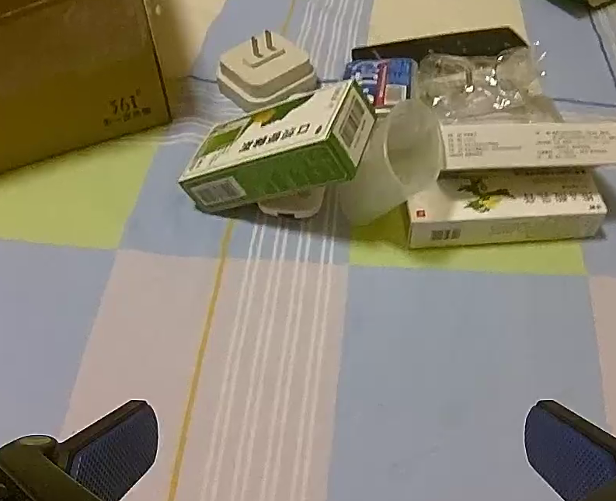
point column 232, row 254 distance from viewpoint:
14 inches
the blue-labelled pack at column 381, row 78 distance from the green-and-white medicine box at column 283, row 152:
5 inches
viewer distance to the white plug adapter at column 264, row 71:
17 inches
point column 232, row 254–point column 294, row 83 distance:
6 inches
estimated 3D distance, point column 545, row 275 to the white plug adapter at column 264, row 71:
10 inches
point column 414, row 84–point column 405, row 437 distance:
9 inches
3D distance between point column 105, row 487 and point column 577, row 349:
11 inches
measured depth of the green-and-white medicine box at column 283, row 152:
12 inches
